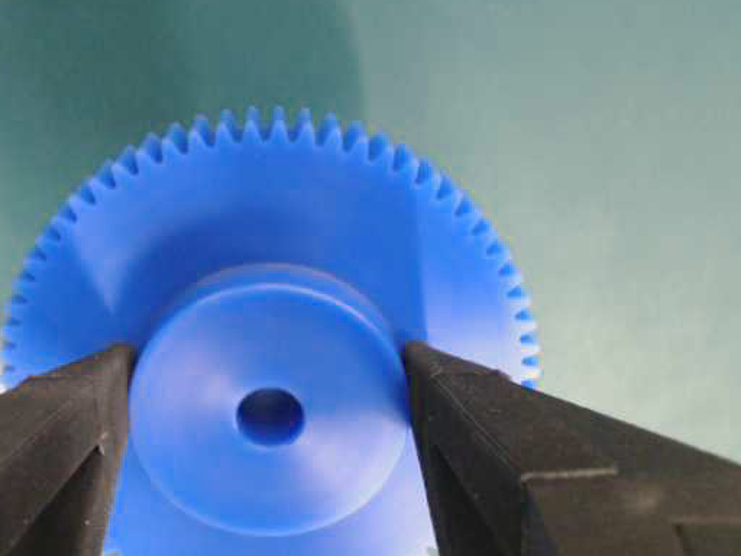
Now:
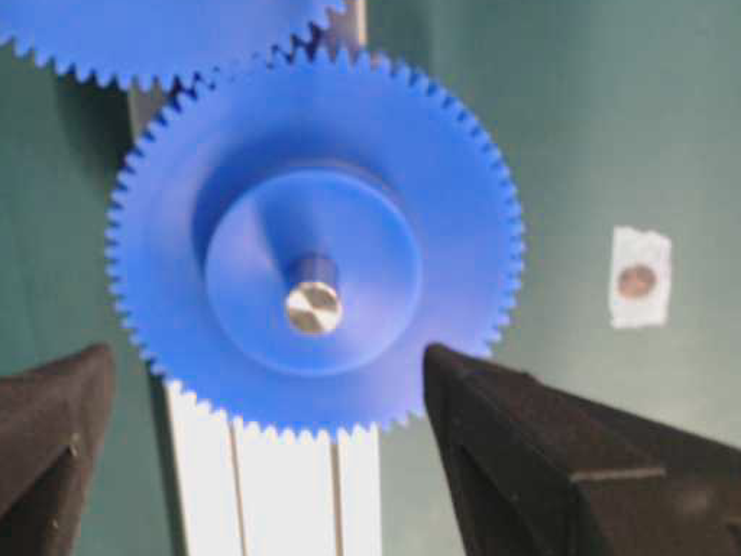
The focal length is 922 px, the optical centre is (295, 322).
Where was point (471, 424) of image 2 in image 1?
on the gripper
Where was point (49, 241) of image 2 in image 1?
out of view
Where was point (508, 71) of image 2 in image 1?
[106, 72]
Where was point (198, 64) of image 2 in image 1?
out of view
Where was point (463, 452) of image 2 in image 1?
on the gripper
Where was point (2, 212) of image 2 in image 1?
out of view
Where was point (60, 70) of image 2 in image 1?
out of view
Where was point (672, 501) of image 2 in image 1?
on the gripper
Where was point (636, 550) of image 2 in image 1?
on the gripper
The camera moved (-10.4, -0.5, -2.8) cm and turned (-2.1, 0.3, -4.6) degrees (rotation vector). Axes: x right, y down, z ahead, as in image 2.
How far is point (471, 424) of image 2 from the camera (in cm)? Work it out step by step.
Match in image 1: it moves with the camera, so can't triangulate
Depth ≈ 14.0 cm
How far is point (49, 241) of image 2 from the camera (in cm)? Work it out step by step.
Match in image 1: out of view, so can't triangulate
Depth ≈ 28.2 cm
